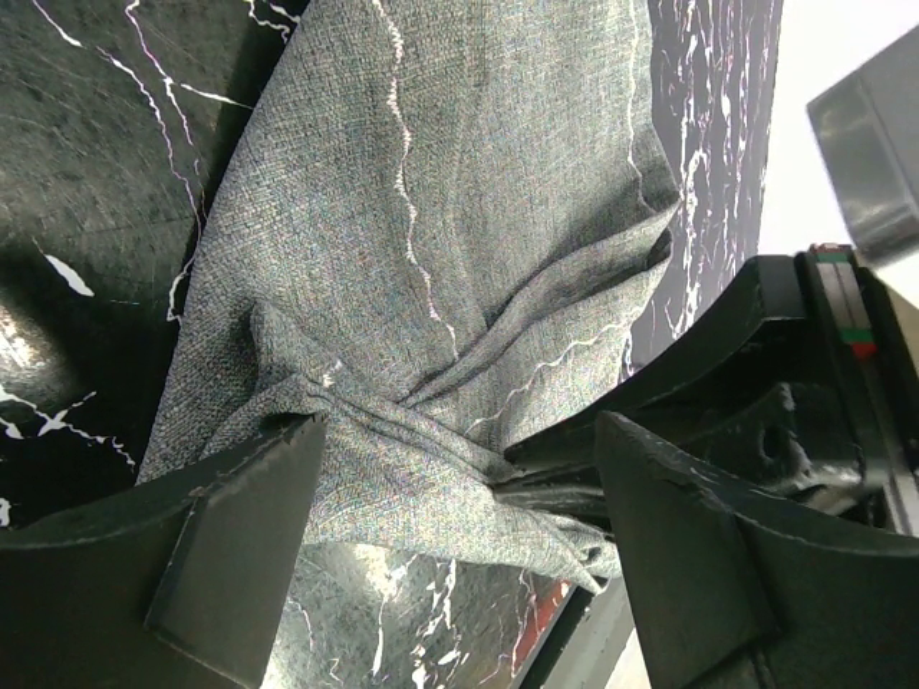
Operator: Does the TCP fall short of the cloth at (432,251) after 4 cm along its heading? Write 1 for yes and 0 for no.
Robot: 1
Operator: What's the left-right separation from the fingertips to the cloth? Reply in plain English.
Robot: 0.8 cm to the left to line up with the cloth.
